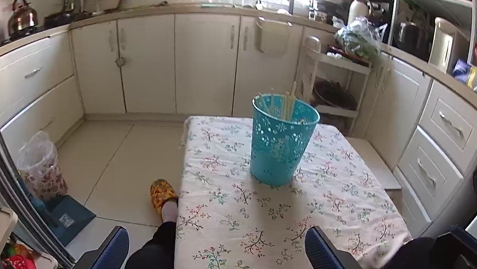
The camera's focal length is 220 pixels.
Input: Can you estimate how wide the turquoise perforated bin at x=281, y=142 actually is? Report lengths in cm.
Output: 11.3
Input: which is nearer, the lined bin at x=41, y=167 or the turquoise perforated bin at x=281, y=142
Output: turquoise perforated bin
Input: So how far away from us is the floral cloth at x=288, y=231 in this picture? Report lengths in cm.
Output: 36.3
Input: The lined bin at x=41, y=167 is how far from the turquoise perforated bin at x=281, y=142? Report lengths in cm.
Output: 94.4
